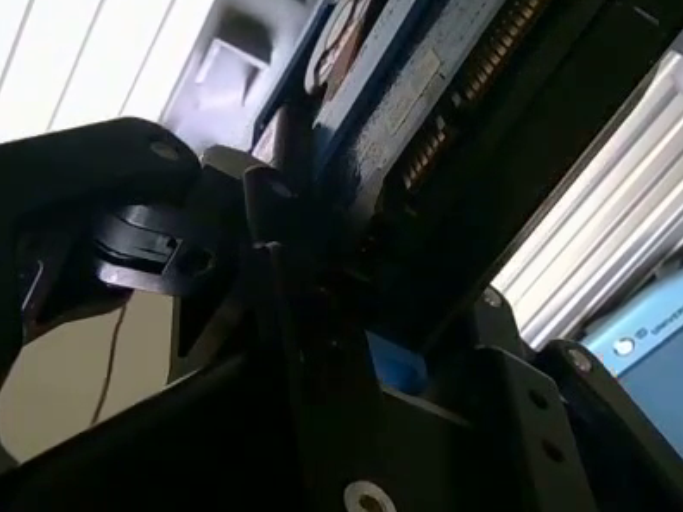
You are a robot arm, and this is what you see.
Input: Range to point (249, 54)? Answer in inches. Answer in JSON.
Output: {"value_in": 16.1}
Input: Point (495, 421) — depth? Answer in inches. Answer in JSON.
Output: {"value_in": 3.8}
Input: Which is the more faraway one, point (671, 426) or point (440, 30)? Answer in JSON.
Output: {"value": "point (671, 426)"}
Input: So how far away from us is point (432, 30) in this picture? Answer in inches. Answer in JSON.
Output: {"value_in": 4.7}
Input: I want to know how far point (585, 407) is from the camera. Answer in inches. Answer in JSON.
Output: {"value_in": 4.5}
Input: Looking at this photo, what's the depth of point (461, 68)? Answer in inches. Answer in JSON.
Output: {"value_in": 4.0}
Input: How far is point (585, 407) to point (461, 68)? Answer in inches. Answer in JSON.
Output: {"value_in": 2.3}
